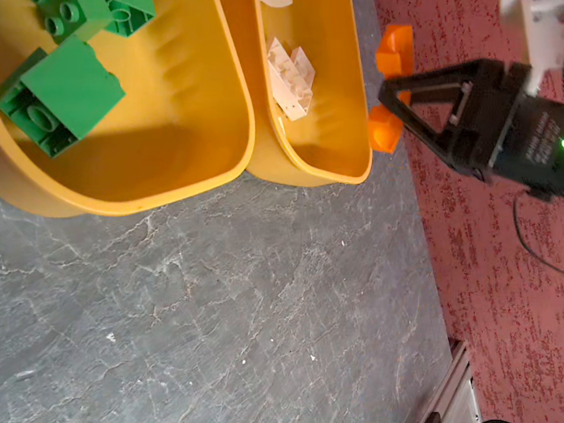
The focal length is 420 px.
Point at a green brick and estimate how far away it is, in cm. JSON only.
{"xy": [59, 94], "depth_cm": 19.1}
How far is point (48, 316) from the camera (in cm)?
23.0
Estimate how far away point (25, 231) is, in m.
0.226
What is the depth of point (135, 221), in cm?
27.9
